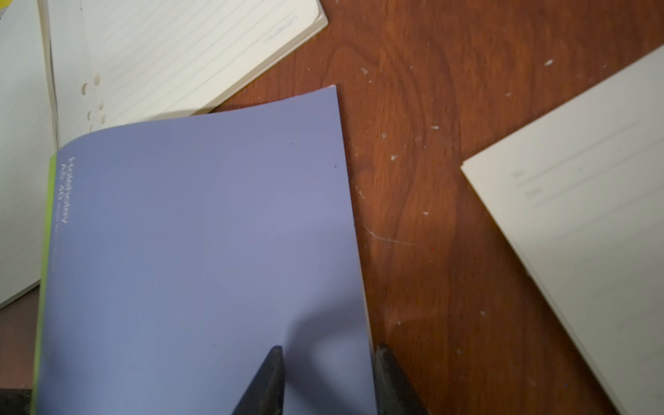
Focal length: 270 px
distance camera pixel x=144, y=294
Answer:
11.8 cm
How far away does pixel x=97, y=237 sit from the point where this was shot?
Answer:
13.0 cm
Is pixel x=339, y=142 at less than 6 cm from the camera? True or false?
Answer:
false
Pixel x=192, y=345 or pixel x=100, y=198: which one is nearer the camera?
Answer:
pixel x=192, y=345
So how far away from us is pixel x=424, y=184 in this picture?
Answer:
9.2 cm
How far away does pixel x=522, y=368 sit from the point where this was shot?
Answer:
7.6 cm
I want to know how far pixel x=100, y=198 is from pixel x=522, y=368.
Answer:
18.7 cm
